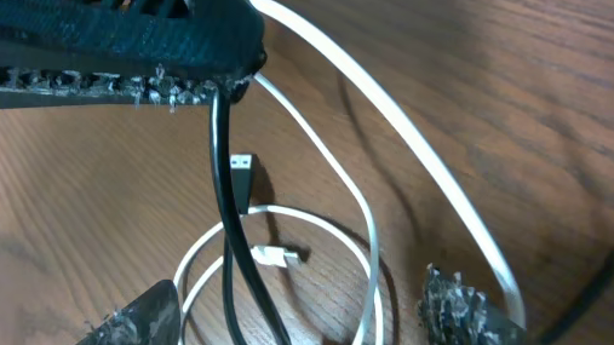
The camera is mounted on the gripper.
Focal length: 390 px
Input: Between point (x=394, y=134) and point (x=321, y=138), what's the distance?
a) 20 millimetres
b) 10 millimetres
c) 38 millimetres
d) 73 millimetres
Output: c) 38 millimetres
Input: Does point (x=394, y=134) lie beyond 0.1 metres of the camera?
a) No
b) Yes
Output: b) Yes
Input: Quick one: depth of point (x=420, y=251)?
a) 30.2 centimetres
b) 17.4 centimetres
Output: b) 17.4 centimetres
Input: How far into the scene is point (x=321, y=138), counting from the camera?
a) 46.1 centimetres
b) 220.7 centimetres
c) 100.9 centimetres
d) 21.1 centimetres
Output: d) 21.1 centimetres
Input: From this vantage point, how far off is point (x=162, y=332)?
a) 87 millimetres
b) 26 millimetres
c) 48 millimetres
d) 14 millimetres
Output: a) 87 millimetres
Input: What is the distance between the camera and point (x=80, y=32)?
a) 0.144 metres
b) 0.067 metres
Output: b) 0.067 metres
